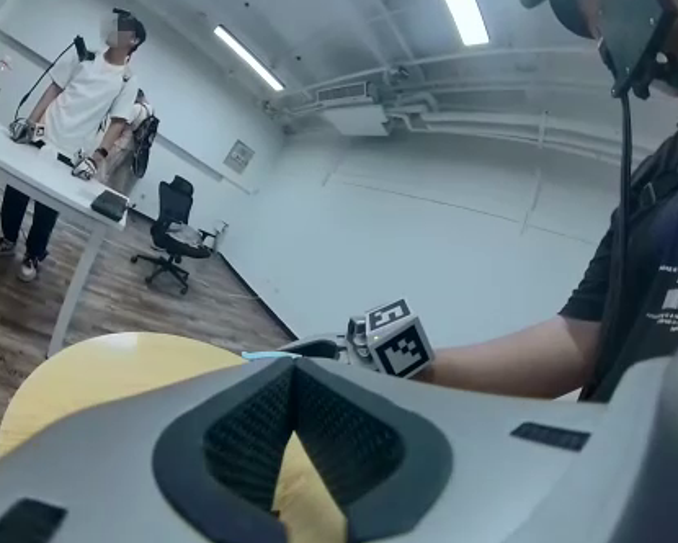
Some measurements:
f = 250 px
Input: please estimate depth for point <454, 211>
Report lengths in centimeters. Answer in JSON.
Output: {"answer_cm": 261.6}
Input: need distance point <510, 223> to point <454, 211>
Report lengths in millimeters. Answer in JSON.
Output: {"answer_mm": 594}
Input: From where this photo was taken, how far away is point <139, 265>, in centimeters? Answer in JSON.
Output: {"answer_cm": 221.6}
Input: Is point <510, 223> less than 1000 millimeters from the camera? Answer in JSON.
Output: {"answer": false}
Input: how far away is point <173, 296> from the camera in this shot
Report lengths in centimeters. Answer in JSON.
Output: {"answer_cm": 221.0}
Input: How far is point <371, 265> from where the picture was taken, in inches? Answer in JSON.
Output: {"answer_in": 118.1}
